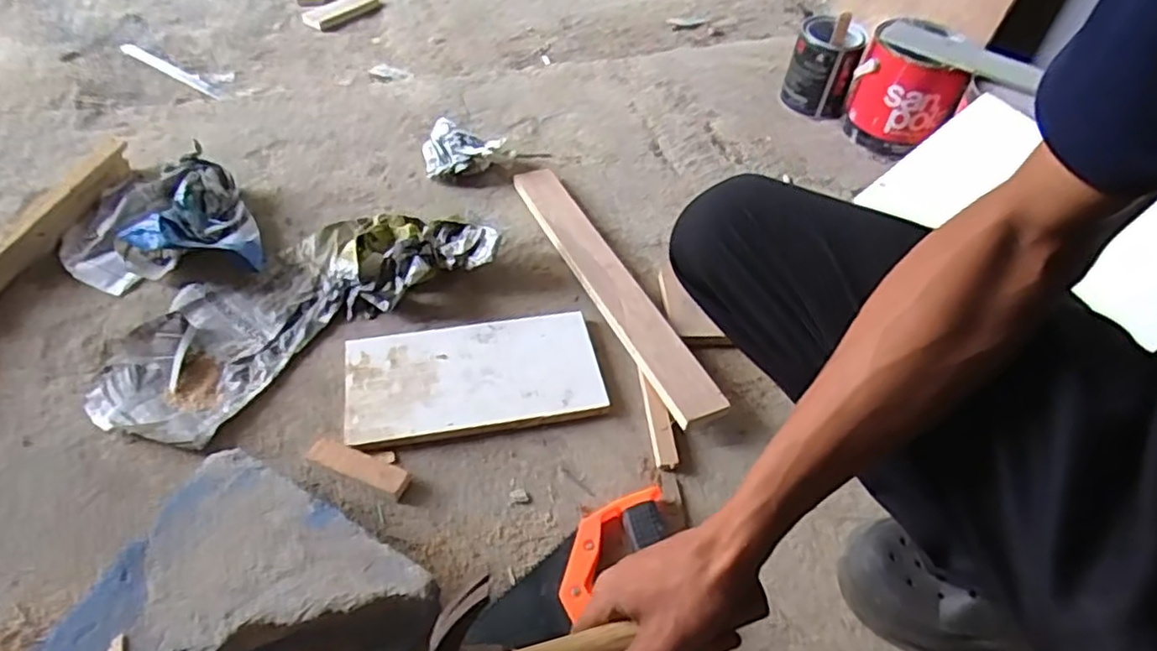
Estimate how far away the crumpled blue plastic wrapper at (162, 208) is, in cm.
82.9
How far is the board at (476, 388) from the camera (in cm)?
73.1
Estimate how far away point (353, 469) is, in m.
0.640
